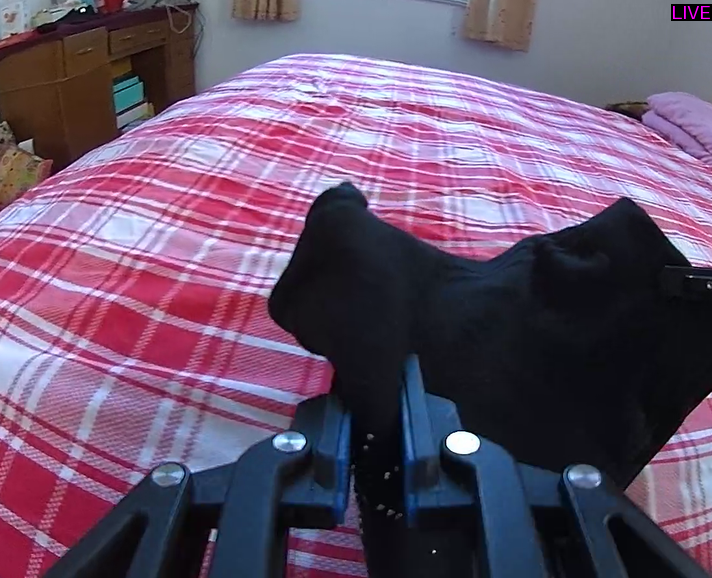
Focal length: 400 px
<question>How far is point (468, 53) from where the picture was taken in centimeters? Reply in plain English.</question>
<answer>Close to 184.8 cm.</answer>
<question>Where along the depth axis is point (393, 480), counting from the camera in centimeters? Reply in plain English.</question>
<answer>It's 10.0 cm away.</answer>
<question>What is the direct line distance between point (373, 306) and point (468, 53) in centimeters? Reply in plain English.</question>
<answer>Around 224.6 cm, point to point.</answer>
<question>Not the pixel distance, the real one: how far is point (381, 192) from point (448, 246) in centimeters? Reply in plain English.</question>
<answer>The distance is about 11.2 cm.</answer>
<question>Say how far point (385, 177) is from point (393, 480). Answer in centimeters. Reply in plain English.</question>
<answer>40.4 cm or so.</answer>
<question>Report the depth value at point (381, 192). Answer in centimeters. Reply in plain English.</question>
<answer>42.9 cm, roughly.</answer>
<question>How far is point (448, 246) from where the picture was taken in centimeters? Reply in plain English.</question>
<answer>Estimated at 36.1 cm.</answer>
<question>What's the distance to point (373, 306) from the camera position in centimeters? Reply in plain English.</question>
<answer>11.9 cm.</answer>
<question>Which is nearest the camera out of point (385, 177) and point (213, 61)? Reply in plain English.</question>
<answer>point (385, 177)</answer>
